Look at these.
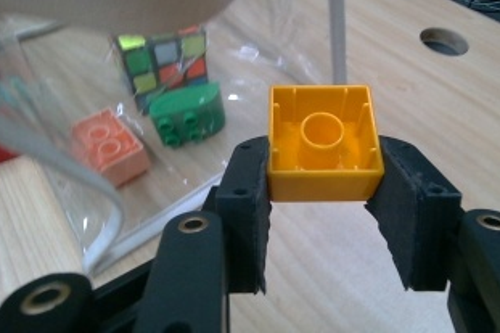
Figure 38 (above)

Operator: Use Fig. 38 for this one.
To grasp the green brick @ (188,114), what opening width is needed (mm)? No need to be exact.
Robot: roughly 47 millimetres
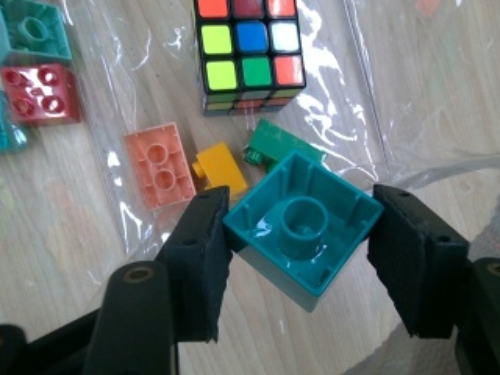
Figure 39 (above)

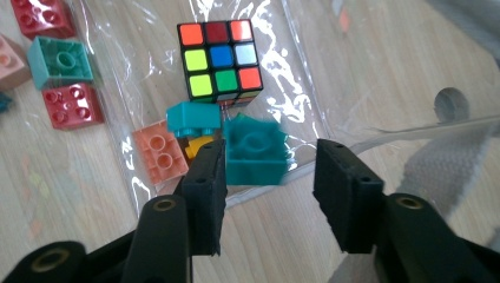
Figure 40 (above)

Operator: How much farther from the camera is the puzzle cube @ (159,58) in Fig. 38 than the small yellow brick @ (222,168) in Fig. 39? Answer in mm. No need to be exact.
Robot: 34 millimetres
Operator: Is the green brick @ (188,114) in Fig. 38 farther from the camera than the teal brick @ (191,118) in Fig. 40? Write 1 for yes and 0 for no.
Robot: 1
